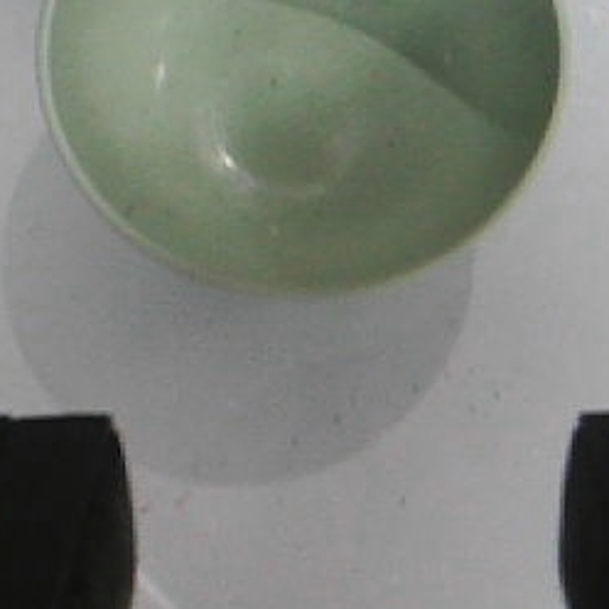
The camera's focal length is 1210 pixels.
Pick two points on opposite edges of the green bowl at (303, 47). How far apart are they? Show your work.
Real size: about 12.9 cm
Opposite edges: (40, 56), (558, 56)
Size in the image = 558 - 40 = 518 px
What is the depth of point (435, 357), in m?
0.345
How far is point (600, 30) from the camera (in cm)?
37.4
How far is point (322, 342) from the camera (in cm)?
34.6
